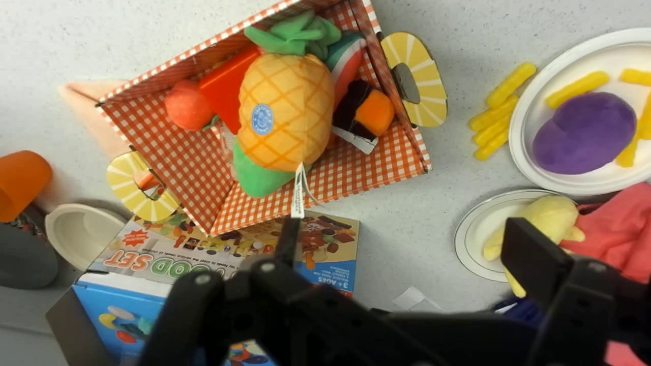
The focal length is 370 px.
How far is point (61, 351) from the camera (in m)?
0.39
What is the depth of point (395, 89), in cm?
30.6
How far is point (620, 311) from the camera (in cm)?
11.3
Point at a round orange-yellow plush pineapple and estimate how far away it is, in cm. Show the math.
Location: (288, 87)
Edge pixels: (282, 170), (288, 55)
Apparent size = √((288 - 282)² + (170 - 55)²) = 115 px
Physical size ≈ 9.1 cm
Depth = focal length × physical size / apparent size = 370 × 9.1 / 115 = 29.3 cm
